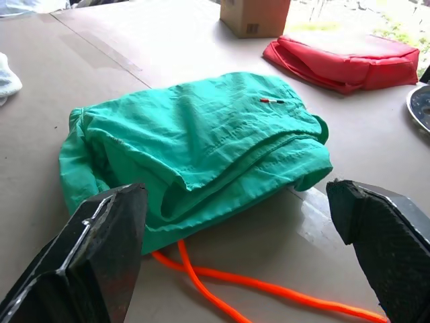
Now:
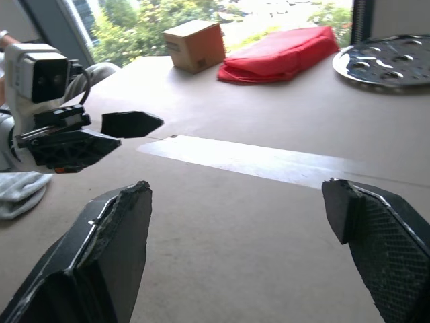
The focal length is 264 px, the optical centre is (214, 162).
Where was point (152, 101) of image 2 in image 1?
[178, 49]
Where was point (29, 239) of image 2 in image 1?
out of view
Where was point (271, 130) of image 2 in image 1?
hidden
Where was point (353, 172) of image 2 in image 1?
hidden
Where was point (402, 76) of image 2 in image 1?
out of view
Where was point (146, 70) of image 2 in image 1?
[189, 10]
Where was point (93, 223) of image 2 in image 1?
on the gripper
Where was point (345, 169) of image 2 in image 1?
hidden
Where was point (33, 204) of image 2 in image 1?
out of view
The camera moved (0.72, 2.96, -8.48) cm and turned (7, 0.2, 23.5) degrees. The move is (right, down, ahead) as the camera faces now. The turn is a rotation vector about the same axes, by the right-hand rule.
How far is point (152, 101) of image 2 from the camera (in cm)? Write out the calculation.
Same point in image 1: (178, 49)
Lens distortion: small
Without the rotation = (178, 49) rotated by (-7, -0.2, -23.5) degrees = (144, 107)
Disparity in x = 144 − 152 = -8 px, too small to triangulate
Depth ≈ 55.9 cm
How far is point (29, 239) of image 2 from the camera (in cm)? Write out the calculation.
Same point in image 1: out of view, so can't triangulate
Depth ≈ 32.9 cm
